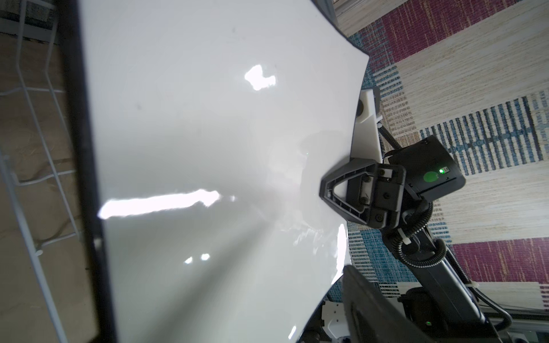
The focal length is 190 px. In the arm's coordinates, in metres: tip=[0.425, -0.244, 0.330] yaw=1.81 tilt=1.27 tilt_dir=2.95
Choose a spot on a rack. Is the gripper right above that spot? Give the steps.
Rack: at (37, 248)
Where the gripper would land: (68, 294)
Offset right in the image: about -0.051 m
Offset up in the image: about 0.043 m
Image right, in the arm's axes = (cos(yaw), sin(yaw)) = (cos(1.81), sin(1.81)) = (-0.237, 0.972)
Image up, in the arm's axes = (-sin(yaw), cos(yaw)) = (-0.972, -0.237)
Move = offset right * image right + offset up * image up = -0.051 * (-0.237, 0.972) + 0.043 * (-0.972, -0.237) = (-0.030, -0.060) m
Goal = tip + move = (0.425, -0.244) + (-0.030, -0.060) = (0.395, -0.304) m
Length of the move = sqrt((-0.030)^2 + (-0.060)^2) = 0.067 m
Lined up (within 0.02 m)? 0.067 >= 0.02, so no
